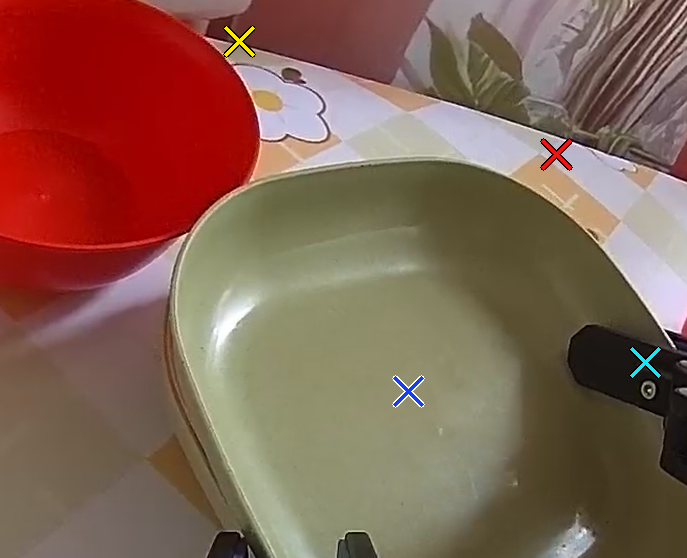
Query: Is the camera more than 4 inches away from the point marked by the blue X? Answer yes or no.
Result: Yes
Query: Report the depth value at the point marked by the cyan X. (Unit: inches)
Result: ~8 inches
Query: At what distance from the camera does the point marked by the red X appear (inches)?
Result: ~17 inches
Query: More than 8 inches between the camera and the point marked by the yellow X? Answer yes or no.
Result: Yes
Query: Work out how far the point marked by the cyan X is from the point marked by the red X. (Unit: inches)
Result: ~9 inches
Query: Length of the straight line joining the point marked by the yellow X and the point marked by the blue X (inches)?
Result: ~13 inches
